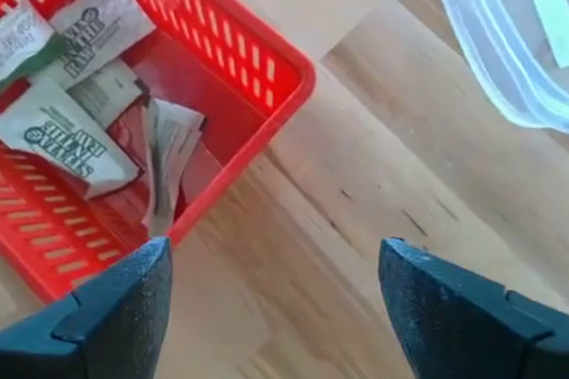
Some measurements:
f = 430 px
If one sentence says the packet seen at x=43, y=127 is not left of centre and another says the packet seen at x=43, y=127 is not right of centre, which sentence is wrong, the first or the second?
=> the first
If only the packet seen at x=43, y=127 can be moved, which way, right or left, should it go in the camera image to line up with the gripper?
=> right
